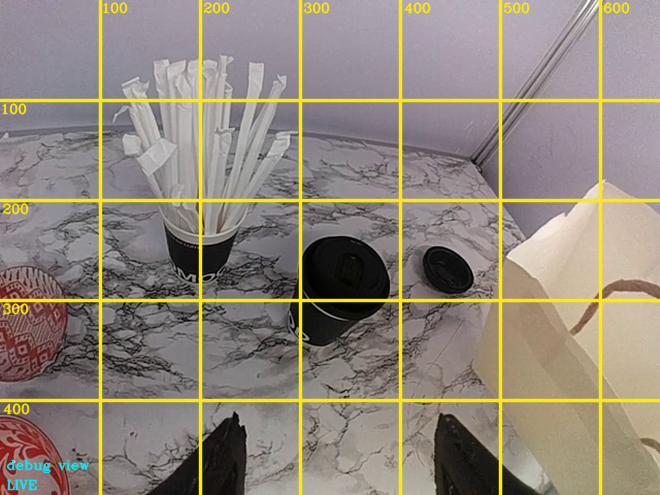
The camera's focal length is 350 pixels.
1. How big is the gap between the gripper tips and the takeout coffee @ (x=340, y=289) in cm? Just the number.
20.4
